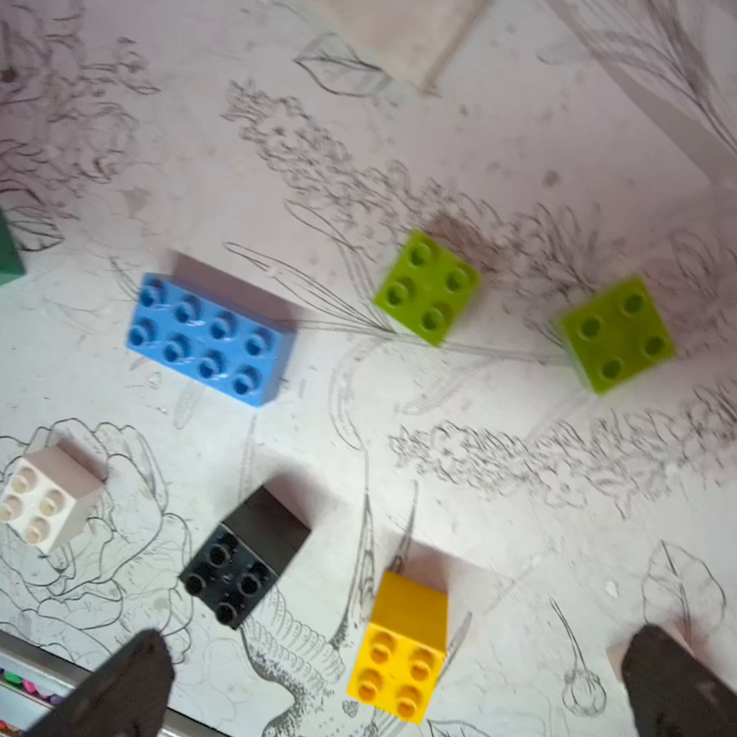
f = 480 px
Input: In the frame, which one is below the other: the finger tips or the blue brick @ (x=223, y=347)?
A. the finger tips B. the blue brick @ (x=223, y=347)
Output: A. the finger tips
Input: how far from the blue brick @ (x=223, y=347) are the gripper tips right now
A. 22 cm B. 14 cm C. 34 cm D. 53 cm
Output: B. 14 cm
